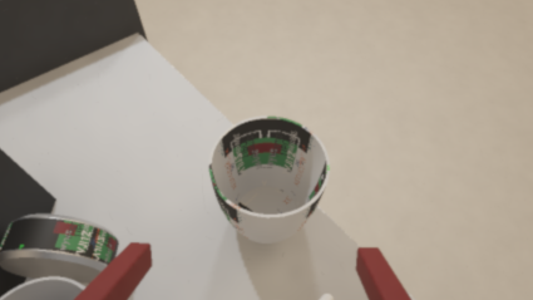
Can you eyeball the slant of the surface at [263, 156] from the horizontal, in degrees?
~81°
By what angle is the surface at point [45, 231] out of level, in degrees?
~10°
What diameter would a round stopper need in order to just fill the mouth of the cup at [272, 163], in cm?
~9.5 cm
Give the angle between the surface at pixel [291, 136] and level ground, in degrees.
~88°
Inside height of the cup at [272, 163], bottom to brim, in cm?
~9.8 cm
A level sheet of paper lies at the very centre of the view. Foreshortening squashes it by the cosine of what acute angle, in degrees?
~36°
